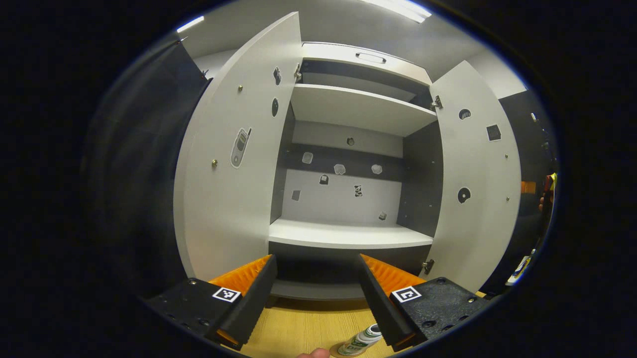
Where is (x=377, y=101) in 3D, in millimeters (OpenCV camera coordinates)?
(184, -279, 407)

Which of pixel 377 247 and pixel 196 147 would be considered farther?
pixel 377 247

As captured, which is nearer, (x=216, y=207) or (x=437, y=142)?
(x=216, y=207)

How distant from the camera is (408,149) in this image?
58.7 centimetres

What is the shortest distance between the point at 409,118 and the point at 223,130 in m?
0.560

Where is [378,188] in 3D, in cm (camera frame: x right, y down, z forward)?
(24.9, 3.3, 62.3)

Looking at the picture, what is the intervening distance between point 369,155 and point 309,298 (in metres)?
0.619

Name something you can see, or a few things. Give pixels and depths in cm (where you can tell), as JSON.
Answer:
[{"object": "coaster", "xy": [339, 351]}, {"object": "cabinet", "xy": [348, 164], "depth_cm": 61.8}, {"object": "wooden table", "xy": [298, 330]}, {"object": "bottle", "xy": [361, 341]}]

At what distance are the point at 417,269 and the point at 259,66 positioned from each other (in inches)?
27.17

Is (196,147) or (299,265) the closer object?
(196,147)

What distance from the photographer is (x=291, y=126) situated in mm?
557

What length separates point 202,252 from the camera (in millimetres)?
107

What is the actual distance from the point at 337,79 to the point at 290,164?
43.6 cm

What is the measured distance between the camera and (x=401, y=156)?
2.065ft

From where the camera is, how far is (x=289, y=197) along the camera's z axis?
61.0 cm

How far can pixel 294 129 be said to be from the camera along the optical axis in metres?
0.616

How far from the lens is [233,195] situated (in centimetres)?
17.5

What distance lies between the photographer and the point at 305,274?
0.470 meters
